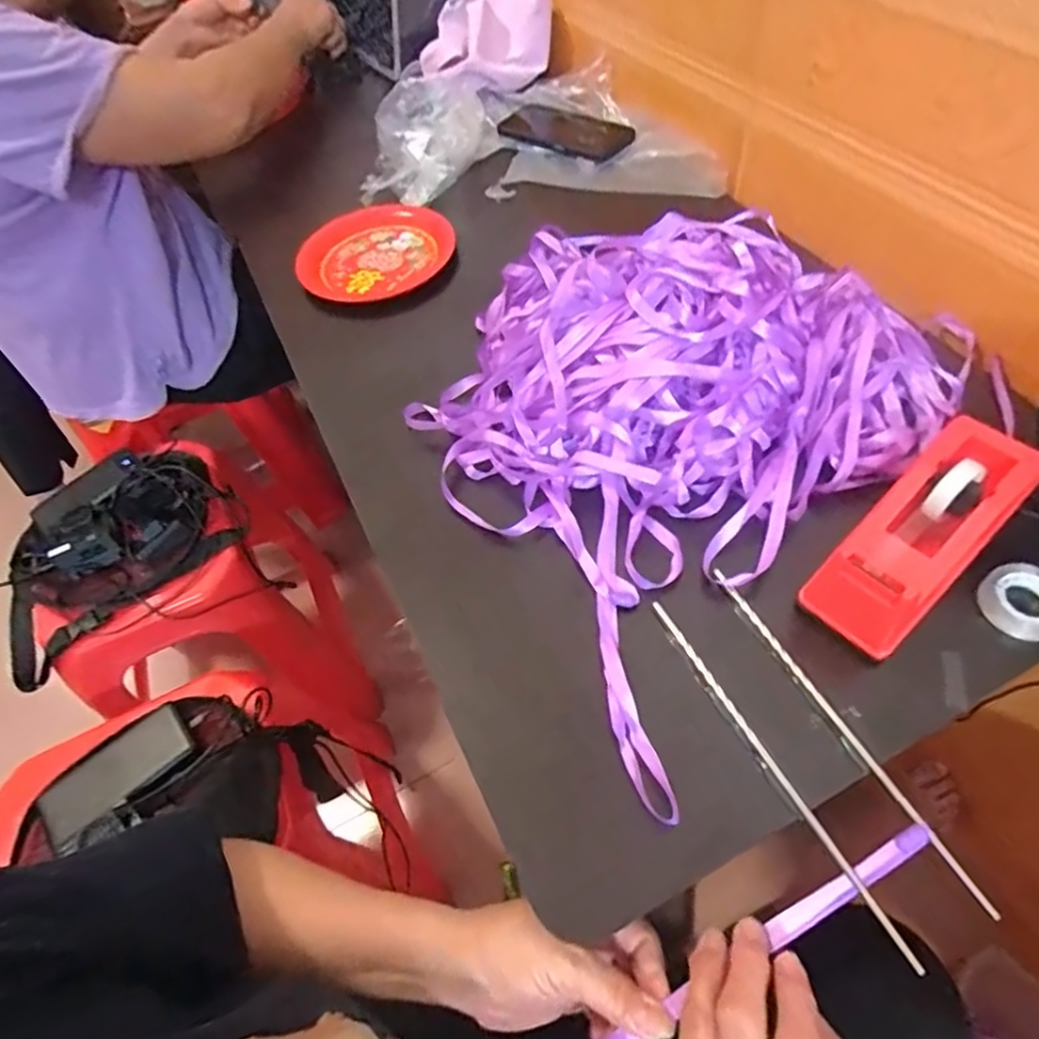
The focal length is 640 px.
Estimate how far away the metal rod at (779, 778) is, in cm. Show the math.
Opposite edges: (661, 606), (918, 974)
True size ≈ 25.4 cm
Size in pixels = √((918 - 661)² + (974 - 606)²) = 449 px
Distance = focal length · true size / size in pixels = 640 · 25.4 / 449 = 36.2 cm
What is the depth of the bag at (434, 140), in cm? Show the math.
Opposite edges: (375, 127), (492, 127)
True size ≈ 14.0 cm
Size in pixels = 492 - 375 = 117 px
Distance = focal length · true size / size in pixels = 640 · 14.0 / 117 = 76.6 cm
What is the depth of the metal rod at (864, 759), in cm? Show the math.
Opposite edges: (716, 574), (998, 920)
True size ≈ 26.0 cm
Size in pixels = √((998 - 716)² + (920 - 574)²) = 446 px
Distance = focal length · true size / size in pixels = 640 · 26.0 / 446 = 37.3 cm
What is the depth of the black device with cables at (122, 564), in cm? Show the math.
Opposite edges: (10, 654), (228, 496)
True size ≈ 36.7 cm
Size in pixels = √((228 - 10)² + (654 - 496)²) = 269 px
Distance = focal length · true size / size in pixels = 640 · 36.7 / 269 = 87.3 cm
